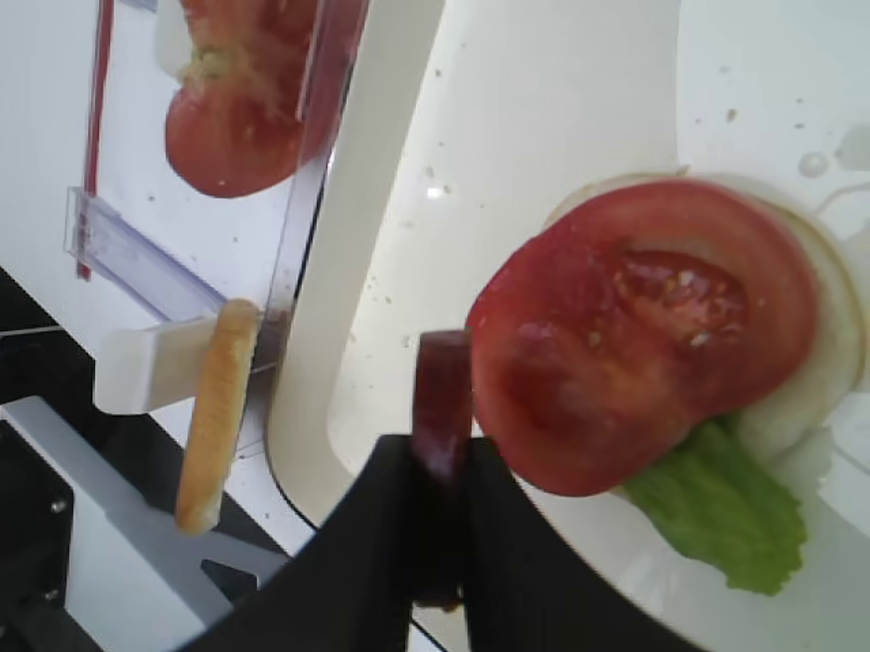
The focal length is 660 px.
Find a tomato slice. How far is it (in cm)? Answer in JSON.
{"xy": [659, 309], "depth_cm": 15.9}
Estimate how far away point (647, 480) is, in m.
0.17
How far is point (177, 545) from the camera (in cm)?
39.2
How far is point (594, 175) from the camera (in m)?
0.19
